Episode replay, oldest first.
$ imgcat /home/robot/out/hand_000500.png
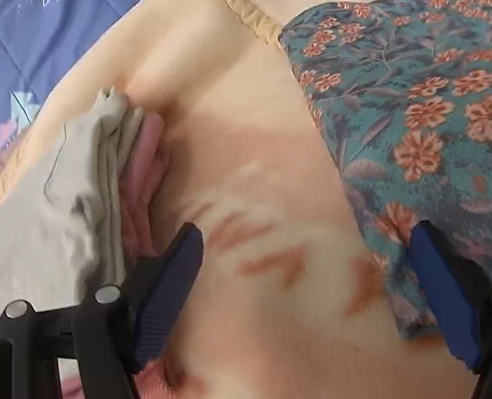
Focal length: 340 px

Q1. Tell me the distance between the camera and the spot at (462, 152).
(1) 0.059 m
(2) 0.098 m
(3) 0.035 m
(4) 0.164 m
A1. 2

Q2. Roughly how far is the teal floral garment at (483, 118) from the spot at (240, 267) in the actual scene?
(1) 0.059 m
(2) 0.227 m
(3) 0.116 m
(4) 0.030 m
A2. 3

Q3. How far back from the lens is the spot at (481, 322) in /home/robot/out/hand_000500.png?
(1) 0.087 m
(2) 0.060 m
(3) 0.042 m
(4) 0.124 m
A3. 2

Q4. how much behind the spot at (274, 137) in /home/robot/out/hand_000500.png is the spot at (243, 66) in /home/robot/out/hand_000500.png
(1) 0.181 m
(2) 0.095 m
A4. 2

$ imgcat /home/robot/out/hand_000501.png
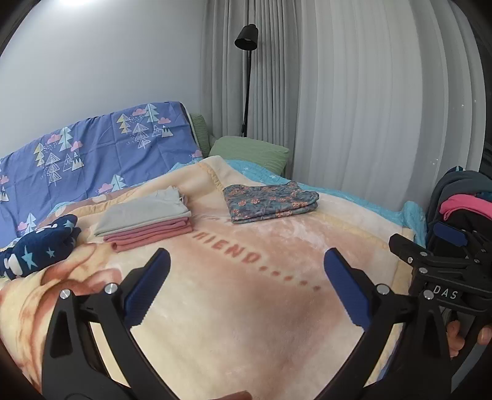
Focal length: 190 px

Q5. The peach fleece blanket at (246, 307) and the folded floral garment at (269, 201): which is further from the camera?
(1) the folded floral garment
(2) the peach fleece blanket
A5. 1

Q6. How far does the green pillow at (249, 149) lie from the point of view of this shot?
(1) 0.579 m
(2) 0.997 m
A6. 2

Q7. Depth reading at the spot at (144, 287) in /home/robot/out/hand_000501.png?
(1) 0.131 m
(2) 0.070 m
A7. 2

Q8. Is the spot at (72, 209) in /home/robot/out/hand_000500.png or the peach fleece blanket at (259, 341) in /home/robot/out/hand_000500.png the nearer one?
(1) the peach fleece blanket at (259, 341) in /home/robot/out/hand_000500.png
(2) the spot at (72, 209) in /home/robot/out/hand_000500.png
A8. 1

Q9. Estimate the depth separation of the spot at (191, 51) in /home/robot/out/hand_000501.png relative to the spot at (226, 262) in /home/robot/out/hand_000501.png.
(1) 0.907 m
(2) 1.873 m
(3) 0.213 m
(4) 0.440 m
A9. 1

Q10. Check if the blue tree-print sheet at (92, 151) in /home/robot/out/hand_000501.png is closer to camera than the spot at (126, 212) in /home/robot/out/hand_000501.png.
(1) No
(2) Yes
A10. 1

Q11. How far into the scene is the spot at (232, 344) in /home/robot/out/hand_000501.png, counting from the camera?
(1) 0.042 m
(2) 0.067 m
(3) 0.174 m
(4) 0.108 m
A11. 3

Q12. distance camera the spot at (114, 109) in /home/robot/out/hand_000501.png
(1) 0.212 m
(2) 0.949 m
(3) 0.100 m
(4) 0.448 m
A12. 2

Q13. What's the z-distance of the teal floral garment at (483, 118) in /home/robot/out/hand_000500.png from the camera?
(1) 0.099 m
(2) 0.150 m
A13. 1

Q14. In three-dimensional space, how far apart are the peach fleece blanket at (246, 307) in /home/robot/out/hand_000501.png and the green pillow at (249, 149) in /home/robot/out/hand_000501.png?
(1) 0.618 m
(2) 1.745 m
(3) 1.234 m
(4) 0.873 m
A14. 4

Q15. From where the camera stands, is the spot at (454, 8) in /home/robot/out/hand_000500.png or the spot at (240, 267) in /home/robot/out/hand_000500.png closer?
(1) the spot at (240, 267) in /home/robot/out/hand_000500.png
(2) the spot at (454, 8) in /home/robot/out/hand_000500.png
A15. 1

